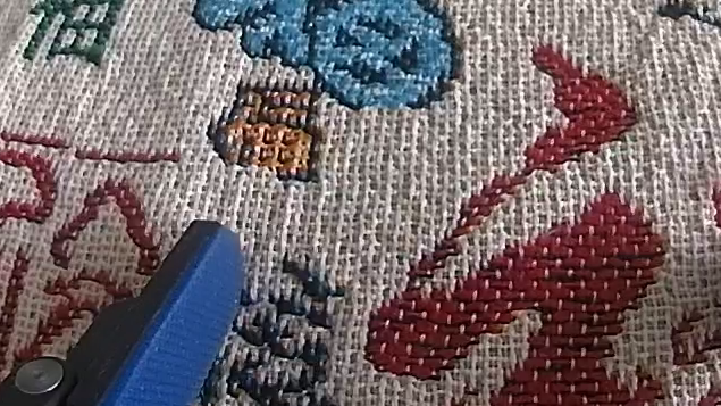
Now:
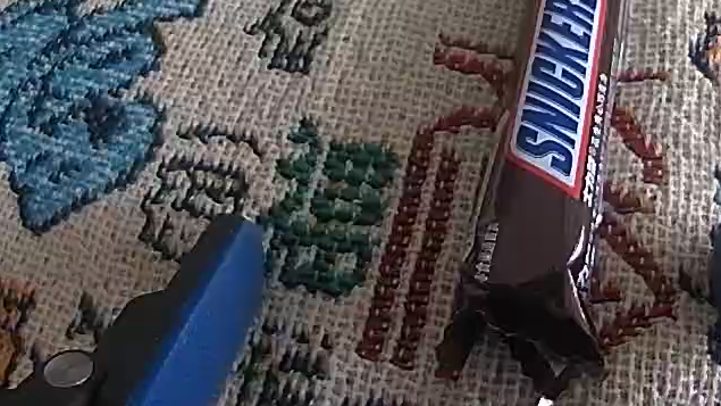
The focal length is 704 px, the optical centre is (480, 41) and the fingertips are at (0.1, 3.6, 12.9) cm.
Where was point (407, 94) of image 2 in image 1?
out of view
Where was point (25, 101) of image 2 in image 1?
out of view
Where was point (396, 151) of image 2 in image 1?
out of view
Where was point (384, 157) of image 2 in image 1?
out of view
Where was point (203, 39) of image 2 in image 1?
out of view
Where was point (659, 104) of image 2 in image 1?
[165, 188]
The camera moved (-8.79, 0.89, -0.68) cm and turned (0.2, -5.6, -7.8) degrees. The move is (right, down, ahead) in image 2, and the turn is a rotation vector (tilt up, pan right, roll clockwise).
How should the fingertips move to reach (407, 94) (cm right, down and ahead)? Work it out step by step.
Match in image 1: out of view, so can't triangulate
Estimated depth ~ 14.0 cm
Right of the camera = (x - centre x) * depth / focal length = (407 - 480) * 14.0 / 704 = -1.5 cm
Down from the camera = (y - centre y) * depth / focal length = (94 - 41) * 14.0 / 704 = 1.1 cm
From the fingertips = (right, down, depth) - fingertips = (-1.5, 1.1, 14.0) - (0.1, 3.6, 12.9) = (-1.6, -2.5, 1.1) cm
Would closing now pinch that exact spot? no
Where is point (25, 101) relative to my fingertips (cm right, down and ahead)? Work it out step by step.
Match in image 1: out of view, so can't triangulate
Estimated depth ~ 14.1 cm
Right of the camera ~ -10.8 cm
Down from the camera ~ 1.4 cm
From the fingertips = (right, down, depth) - fingertips = (-10.8, 1.4, 14.1) - (0.1, 3.6, 12.9) = (-10.9, -2.2, 1.2) cm
Would closing now pinch that exact spot? no
